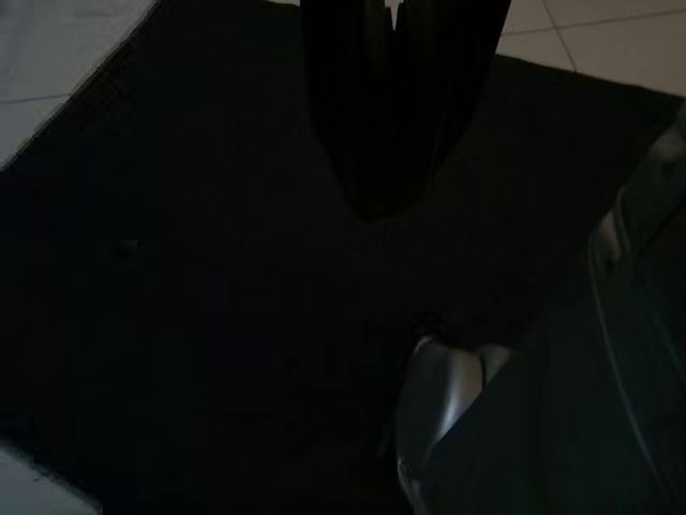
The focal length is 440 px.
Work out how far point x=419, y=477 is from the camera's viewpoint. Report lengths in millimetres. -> It's 223 millimetres away.
